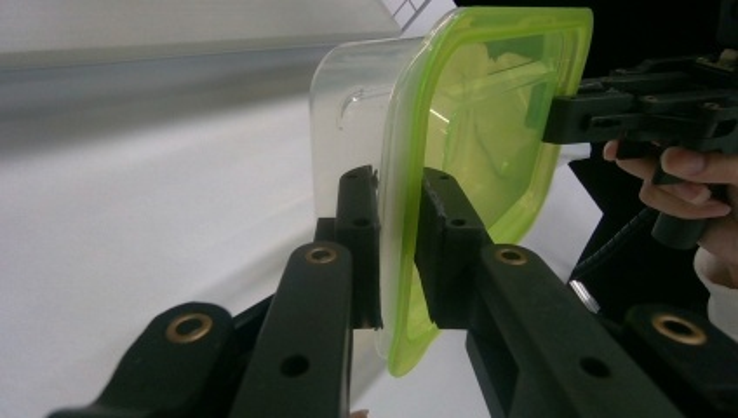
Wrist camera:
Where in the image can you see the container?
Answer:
474,112
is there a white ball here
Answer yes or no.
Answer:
No
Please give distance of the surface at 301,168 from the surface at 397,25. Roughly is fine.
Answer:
Around 24 cm, point to point.
